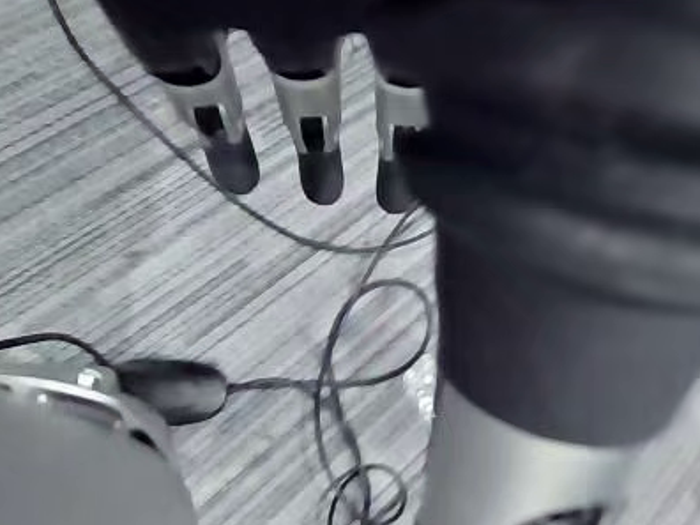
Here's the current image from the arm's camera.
<question>What's the camera depth reading for the surface at (584, 515) (m)? Reply in plain English.</question>
<answer>About 0.135 meters from the camera.</answer>
<question>What's the straight distance from the surface at (0, 264) over to the surface at (407, 115) (m)? Reply in plain English.</question>
<answer>That's roughly 0.520 meters.</answer>
<question>Determine the distance from the surface at (584, 515) to the surface at (557, 469). (Unit: m) Reply in plain English.</question>
<answer>My estimate is 0.023 meters.</answer>
<question>What's nearer the camera in this picture, the surface at (557, 469) or the surface at (0, 264)? Reply in plain English.</question>
<answer>I'd say the surface at (557, 469).</answer>
